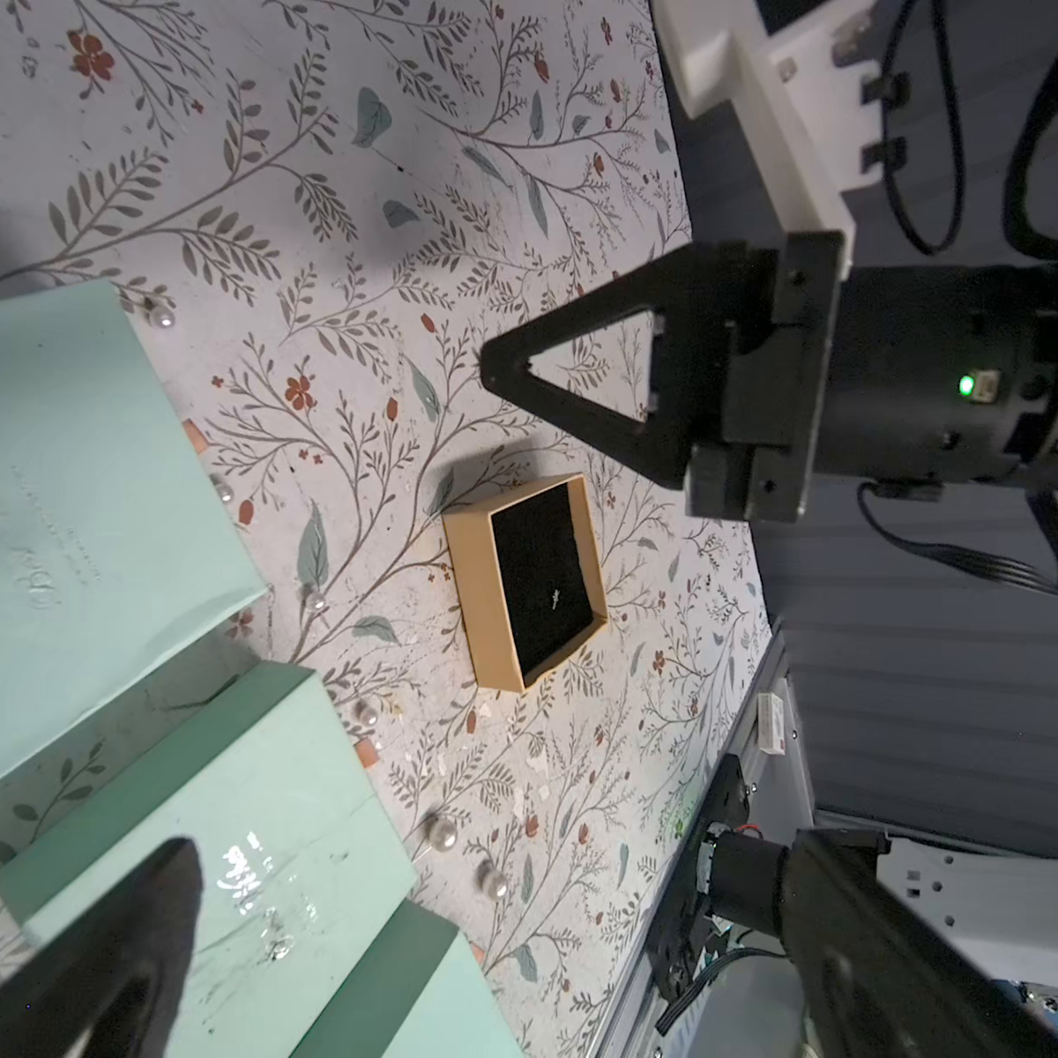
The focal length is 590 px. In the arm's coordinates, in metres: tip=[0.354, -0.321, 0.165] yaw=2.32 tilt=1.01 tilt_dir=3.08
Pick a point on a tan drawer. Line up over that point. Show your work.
Tan drawer: pixel (524, 584)
Where the gripper would land: (175, 758)
Offset right in the image ≈ 0.172 m
Offset up in the image ≈ 0.056 m
Image right, in the arm's axes = (cos(yaw), sin(yaw)) = (cos(2.32), sin(2.32)) = (-0.681, 0.732)
Image up, in the arm's axes = (-sin(yaw), cos(yaw)) = (-0.732, -0.681)
Move = offset right × image right + offset up × image up = 0.172 × (-0.681, 0.732) + 0.056 × (-0.732, -0.681) = (-0.158, 0.088) m
Target = tip + move = (0.354, -0.321) + (-0.158, 0.088) = (0.196, -0.233) m
Length of the move = √((-0.158)² + 0.088²) = 0.181 m
Lined up to begin with (within 0.02 m)? 0.181 ≥ 0.02, so no
